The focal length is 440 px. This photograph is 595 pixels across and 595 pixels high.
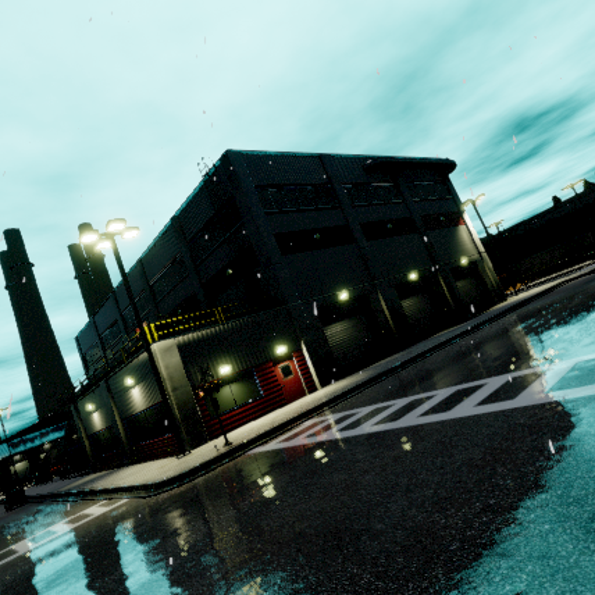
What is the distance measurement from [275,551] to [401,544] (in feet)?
5.92

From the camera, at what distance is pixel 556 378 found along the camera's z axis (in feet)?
27.1

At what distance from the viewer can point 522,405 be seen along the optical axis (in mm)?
7489

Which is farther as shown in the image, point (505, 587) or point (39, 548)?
point (39, 548)

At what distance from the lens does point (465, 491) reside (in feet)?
16.6

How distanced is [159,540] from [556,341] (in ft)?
35.4

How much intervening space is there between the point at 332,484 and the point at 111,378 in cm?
2097

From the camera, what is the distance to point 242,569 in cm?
539

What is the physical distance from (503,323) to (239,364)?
13836 millimetres

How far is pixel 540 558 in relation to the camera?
11.2 ft

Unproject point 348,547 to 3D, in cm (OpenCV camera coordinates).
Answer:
(55, 268, 486)

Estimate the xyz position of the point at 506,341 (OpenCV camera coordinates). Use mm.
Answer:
(7504, 1551, 16002)

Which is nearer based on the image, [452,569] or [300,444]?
[452,569]

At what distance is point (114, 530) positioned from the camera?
10.5 metres

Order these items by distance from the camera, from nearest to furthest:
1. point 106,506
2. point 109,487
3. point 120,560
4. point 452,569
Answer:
1. point 452,569
2. point 120,560
3. point 106,506
4. point 109,487

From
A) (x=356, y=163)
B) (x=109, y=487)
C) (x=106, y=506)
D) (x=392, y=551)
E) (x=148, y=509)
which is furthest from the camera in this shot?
(x=356, y=163)

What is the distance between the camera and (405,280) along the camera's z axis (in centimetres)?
3273

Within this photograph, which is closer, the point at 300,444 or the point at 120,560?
the point at 120,560

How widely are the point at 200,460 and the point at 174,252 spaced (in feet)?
71.8

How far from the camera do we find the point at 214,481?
38.0ft

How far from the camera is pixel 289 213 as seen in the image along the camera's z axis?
2790 centimetres

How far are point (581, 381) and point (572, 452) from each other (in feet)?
10.0

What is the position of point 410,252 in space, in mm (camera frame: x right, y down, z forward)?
(8781, -3546, 34429)
